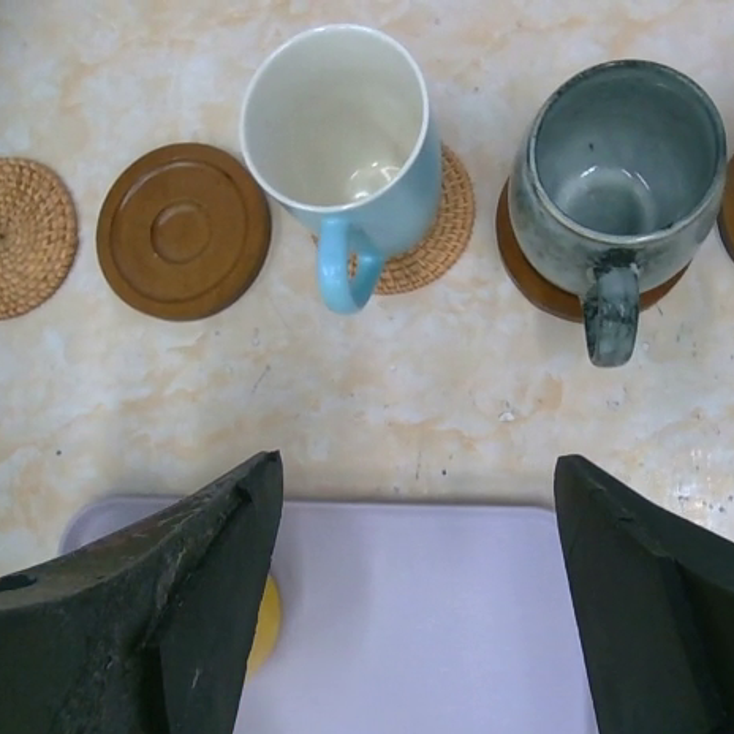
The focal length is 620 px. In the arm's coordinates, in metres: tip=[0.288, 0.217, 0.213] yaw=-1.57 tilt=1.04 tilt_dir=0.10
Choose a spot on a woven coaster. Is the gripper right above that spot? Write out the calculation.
Woven coaster: pixel (2, 239)
Going straight down, the gripper lands at: (484, 479)
Offset right in the image ≈ -0.308 m
Offset up in the image ≈ 0.151 m
Image right, in the arm's axes = (cos(yaw), sin(yaw)) = (cos(-1.57), sin(-1.57)) = (0.001, -1.000)
Image up, in the arm's axes = (-sin(yaw), cos(yaw)) = (1.000, 0.001)
Move = offset right × image right + offset up × image up = -0.308 × (0.001, -1.000) + 0.151 × (1.000, 0.001) = (0.151, 0.308) m
Goal = tip + move = (0.288, 0.217) + (0.151, 0.308) = (0.439, 0.525) m
Distance to move = √(0.151² + 0.308²) = 0.343 m
Lined up (within 0.02 m)? 0.343 ≥ 0.02, so no
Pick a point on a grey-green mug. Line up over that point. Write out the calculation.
Grey-green mug: pixel (617, 173)
Going straight down, the gripper lands at: (484, 479)
Offset right in the image ≈ 0.075 m
Offset up in the image ≈ 0.161 m
Image right, in the arm's axes = (cos(yaw), sin(yaw)) = (cos(-1.57), sin(-1.57)) = (0.001, -1.000)
Image up, in the arm's axes = (-sin(yaw), cos(yaw)) = (1.000, 0.001)
Move = offset right × image right + offset up × image up = 0.075 × (0.001, -1.000) + 0.161 × (1.000, 0.001) = (0.161, -0.075) m
Goal = tip + move = (0.288, 0.217) + (0.161, -0.075) = (0.449, 0.142) m
Distance to move = √(0.161² + (-0.075)²) = 0.178 m
Already lined up (within 0.02 m)? 0.178 ≥ 0.02, so no
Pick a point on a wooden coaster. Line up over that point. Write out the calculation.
Wooden coaster: pixel (182, 233)
Going straight down, the gripper lands at: (484, 479)
Offset right in the image ≈ -0.180 m
Offset up in the image ≈ 0.147 m
Image right, in the arm's axes = (cos(yaw), sin(yaw)) = (cos(-1.57), sin(-1.57)) = (0.001, -1.000)
Image up, in the arm's axes = (-sin(yaw), cos(yaw)) = (1.000, 0.001)
Move = offset right × image right + offset up × image up = -0.180 × (0.001, -1.000) + 0.147 × (1.000, 0.001) = (0.147, 0.180) m
Goal = tip + move = (0.288, 0.217) + (0.147, 0.180) = (0.435, 0.397) m
Distance to move = √(0.147² + 0.180²) = 0.232 m
Already lined up (within 0.02 m)? 0.232 ≥ 0.02, so no
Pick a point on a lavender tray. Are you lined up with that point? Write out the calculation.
Lavender tray: pixel (435, 633)
Going straight down, the gripper lands at: (484, 479)
Offset right in the image ≈ -0.027 m
Offset up in the image ≈ -0.083 m
Image right, in the arm's axes = (cos(yaw), sin(yaw)) = (cos(-1.57), sin(-1.57)) = (0.001, -1.000)
Image up, in the arm's axes = (-sin(yaw), cos(yaw)) = (1.000, 0.001)
Move = offset right × image right + offset up × image up = -0.027 × (0.001, -1.000) + (-0.083) × (1.000, 0.001) = (-0.083, 0.027) m
Goal = tip + move = (0.288, 0.217) + (-0.083, 0.027) = (0.205, 0.244) m
Distance to move = √((-0.083)² + 0.027²) = 0.087 m
Lined up (within 0.02 m)? 0.087 ≥ 0.02, so no
